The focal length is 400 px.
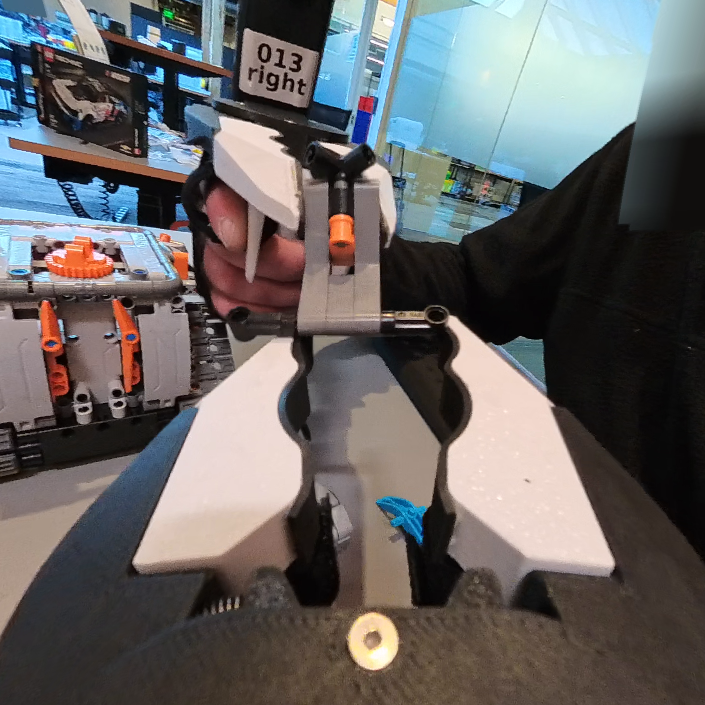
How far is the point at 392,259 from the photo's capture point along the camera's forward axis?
40.5 cm

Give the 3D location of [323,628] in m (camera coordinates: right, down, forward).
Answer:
(-0.004, 0.034, 0.050)

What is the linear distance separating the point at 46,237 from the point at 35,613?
0.778 ft

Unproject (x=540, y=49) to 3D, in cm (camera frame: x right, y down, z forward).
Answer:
(130.5, -209.5, 277.2)

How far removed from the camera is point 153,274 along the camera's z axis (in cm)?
22.3

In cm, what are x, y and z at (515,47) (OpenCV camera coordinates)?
(120.4, -223.3, 295.1)

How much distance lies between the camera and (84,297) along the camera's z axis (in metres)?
0.212

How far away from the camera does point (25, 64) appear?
4.222 m

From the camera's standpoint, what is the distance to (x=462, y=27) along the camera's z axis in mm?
3379

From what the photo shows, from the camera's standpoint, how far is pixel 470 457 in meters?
0.078

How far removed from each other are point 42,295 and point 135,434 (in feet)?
0.310

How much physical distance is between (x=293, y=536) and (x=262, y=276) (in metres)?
0.172

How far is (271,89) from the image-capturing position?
9.26 inches

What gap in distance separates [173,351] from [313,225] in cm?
14.1

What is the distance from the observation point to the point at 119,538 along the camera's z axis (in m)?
0.066

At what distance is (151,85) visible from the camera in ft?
8.537

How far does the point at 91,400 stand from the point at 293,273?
0.137 m

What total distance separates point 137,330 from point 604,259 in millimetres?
346
